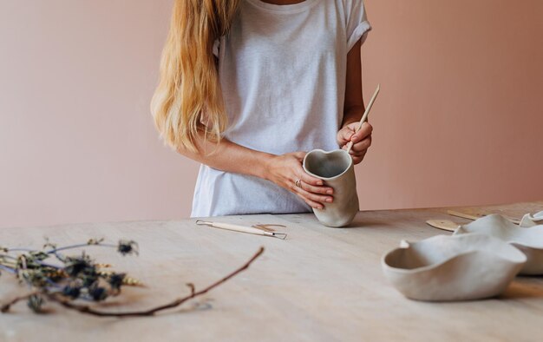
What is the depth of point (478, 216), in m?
1.50
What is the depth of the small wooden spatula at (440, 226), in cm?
134.6
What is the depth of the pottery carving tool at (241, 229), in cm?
123.2
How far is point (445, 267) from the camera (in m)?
0.79
